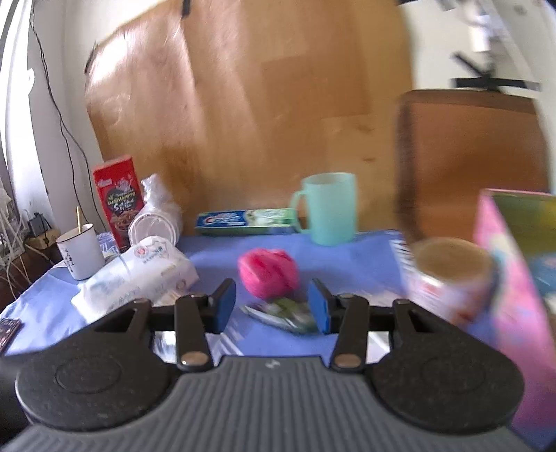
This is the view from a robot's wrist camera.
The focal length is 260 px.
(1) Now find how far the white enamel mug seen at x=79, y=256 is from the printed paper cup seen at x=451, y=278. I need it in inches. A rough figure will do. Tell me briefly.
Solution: Roughly 22 inches in a straight line.
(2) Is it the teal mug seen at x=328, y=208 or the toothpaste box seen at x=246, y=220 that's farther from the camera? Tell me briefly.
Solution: the toothpaste box
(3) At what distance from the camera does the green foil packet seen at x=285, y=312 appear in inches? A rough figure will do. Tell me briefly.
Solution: 10 inches from the camera.
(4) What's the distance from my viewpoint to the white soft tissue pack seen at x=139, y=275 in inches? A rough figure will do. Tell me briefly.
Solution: Estimated at 11 inches.
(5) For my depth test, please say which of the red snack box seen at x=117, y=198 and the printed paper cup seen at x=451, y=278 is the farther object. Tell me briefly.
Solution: The red snack box sits farther back.
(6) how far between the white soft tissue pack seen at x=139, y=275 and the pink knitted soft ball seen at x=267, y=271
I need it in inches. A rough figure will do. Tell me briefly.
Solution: Roughly 6 inches.
